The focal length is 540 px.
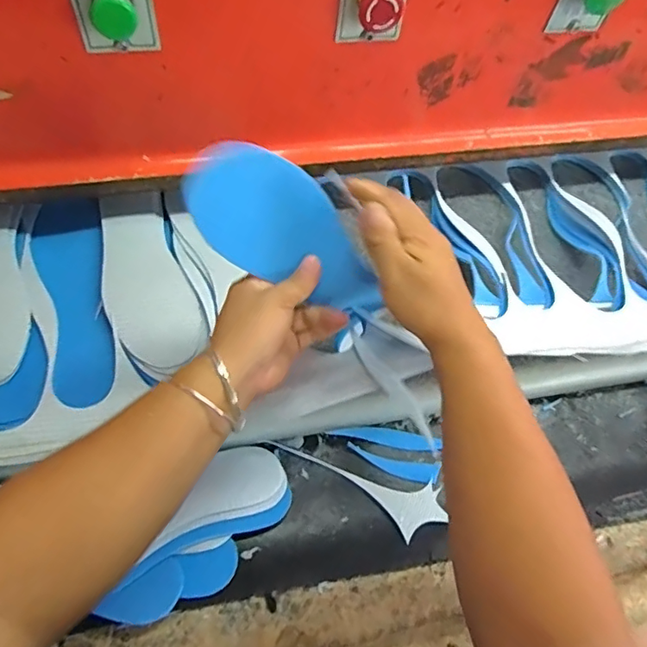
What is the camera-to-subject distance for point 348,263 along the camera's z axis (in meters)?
0.456

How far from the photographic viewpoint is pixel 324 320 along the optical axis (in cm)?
44.2

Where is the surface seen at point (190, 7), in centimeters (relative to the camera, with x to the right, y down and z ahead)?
(-10.9, -25.9, 44.4)

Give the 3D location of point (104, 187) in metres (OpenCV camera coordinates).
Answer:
(-0.225, -0.140, 0.558)

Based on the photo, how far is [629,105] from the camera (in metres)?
0.638

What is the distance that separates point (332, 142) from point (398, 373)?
0.894 feet

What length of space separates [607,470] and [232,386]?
0.420 meters

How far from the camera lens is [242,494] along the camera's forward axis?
51.9 centimetres

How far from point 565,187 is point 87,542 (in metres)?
0.684

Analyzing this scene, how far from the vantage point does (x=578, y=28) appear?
21.06 inches

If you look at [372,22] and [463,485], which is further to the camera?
[372,22]

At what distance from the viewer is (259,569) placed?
0.497 meters

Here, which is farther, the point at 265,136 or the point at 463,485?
the point at 265,136

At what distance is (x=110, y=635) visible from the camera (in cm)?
45.2

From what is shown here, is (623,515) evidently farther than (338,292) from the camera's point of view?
Yes

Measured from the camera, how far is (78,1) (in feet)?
1.370

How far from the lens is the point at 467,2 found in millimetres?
490

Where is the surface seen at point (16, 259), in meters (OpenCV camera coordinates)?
(-0.325, -0.068, 0.575)

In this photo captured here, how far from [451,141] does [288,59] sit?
0.710 ft

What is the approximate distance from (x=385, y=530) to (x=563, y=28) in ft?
1.712

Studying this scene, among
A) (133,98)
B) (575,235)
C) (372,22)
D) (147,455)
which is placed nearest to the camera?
(147,455)

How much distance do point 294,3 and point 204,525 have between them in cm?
46.7

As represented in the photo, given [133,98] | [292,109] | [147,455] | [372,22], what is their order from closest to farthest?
1. [147,455]
2. [372,22]
3. [133,98]
4. [292,109]
